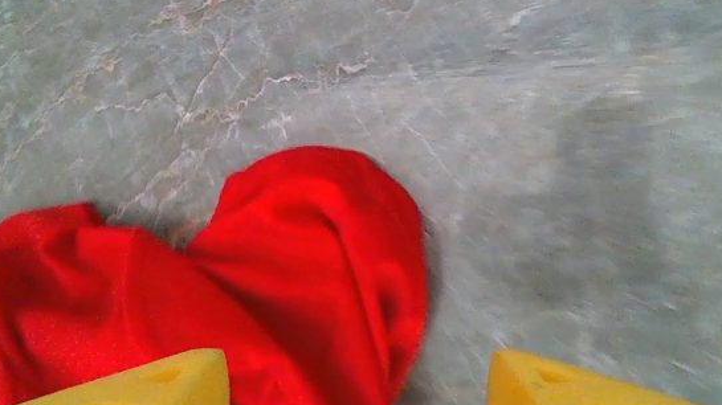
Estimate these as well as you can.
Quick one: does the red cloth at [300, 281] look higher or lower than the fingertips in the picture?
higher
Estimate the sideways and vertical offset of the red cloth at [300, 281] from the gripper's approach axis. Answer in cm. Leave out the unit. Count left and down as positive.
2.1, 4.6
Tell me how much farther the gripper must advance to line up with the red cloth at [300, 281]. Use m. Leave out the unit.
0.088
